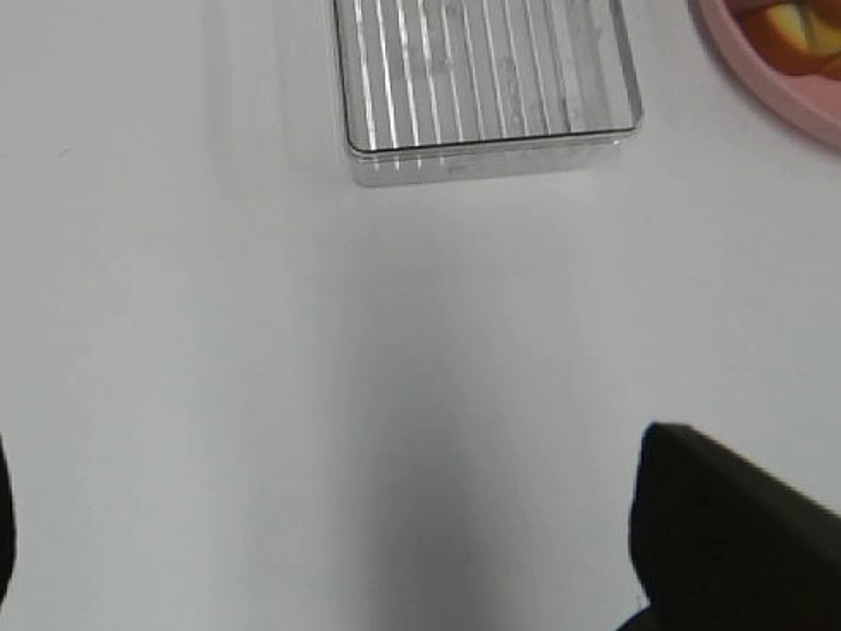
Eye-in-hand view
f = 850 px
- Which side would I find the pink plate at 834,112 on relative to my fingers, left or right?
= right
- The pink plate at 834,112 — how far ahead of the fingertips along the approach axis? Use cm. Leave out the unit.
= 31.8
